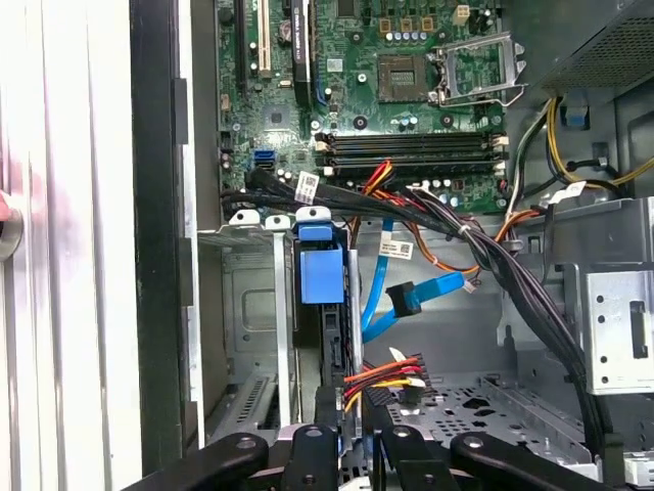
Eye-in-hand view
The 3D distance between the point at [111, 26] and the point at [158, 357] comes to 33.1 centimetres.
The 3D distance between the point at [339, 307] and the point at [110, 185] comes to 26.4 centimetres.
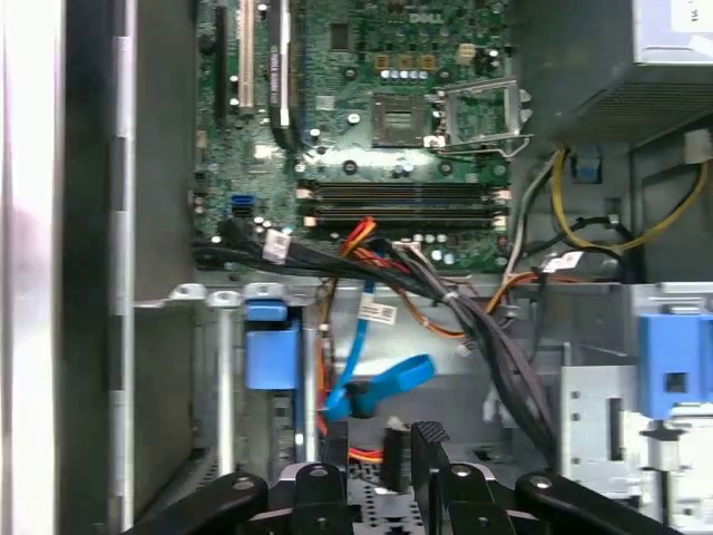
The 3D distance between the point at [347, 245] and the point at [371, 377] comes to 12.7 centimetres.
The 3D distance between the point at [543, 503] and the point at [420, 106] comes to 30.4 centimetres.
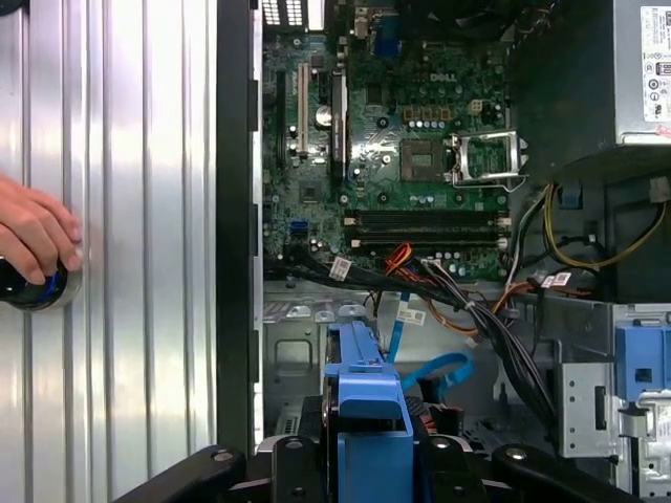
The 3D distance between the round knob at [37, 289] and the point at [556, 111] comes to 47.8 centimetres.
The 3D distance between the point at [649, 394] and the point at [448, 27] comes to 31.3 centimetres.
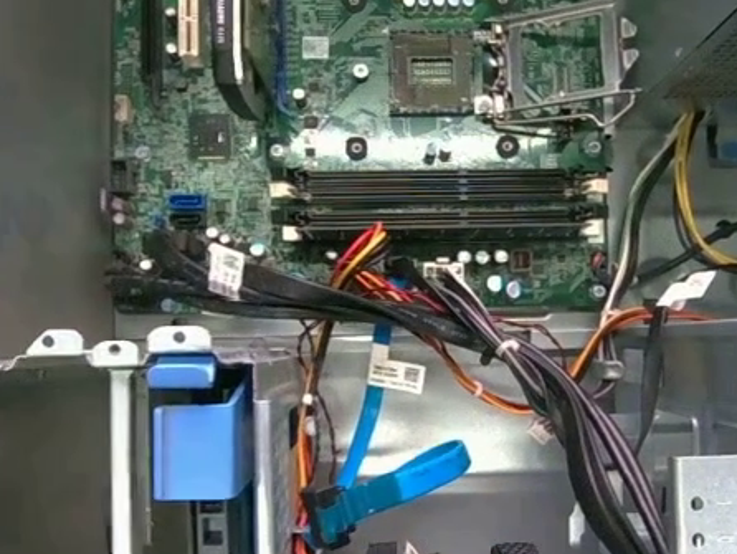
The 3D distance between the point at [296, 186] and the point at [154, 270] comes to 7.8 centimetres.
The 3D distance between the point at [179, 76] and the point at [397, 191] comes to 12.1 centimetres.
